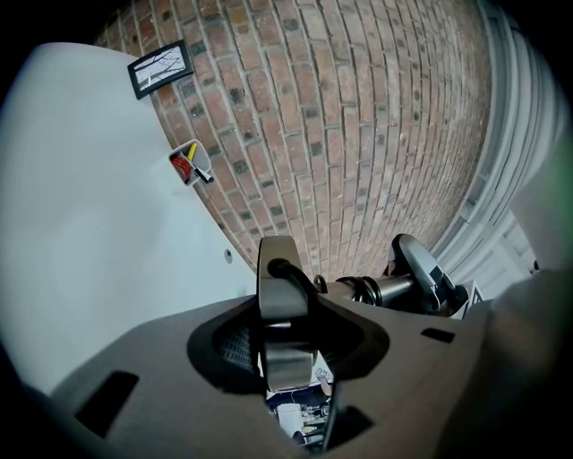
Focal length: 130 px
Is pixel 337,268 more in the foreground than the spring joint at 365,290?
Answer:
No.
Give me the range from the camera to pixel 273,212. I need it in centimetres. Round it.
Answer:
About 50 centimetres from the camera.
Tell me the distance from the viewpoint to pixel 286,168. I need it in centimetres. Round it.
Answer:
I'd estimate 39 centimetres.
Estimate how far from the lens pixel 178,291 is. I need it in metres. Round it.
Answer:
Looks like 0.23 metres.
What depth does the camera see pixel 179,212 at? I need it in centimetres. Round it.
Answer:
Maybe 30 centimetres.
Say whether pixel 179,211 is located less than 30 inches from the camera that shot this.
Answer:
Yes.
